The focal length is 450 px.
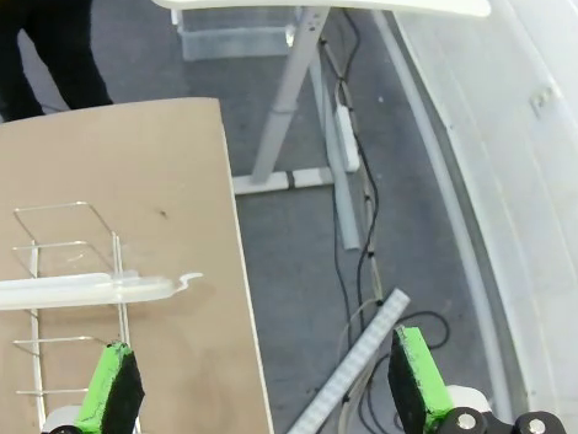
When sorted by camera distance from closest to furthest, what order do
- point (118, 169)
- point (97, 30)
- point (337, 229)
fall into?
1. point (118, 169)
2. point (337, 229)
3. point (97, 30)

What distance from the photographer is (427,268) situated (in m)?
1.49

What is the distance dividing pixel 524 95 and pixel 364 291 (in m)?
0.81

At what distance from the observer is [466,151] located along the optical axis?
155.6 centimetres

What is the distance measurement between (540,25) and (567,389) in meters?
1.09

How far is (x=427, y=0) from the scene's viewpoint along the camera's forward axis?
0.67 metres

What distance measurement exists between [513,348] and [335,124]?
101.9cm

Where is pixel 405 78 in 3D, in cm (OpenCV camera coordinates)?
(48.9, -58.9, 179.5)

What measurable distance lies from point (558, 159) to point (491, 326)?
0.64m

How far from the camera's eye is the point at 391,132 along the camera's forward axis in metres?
1.68

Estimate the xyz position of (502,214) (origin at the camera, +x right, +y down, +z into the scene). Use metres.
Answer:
(0.720, -0.017, 1.402)

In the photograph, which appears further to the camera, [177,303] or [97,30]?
[97,30]

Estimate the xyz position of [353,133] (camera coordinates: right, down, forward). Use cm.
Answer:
(23.9, -31.1, 163.8)

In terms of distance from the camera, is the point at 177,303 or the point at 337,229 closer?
the point at 177,303

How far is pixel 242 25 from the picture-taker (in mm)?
1696

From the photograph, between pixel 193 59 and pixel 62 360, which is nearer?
pixel 62 360

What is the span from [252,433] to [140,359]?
0.407 feet

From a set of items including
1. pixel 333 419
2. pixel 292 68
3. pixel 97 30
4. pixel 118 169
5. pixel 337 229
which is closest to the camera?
pixel 118 169

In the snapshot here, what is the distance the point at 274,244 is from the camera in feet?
4.65

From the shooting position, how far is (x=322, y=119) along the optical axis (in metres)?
1.66

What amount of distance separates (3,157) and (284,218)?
42.18 inches

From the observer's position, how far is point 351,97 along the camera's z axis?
1.71m

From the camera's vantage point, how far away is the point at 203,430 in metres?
0.37
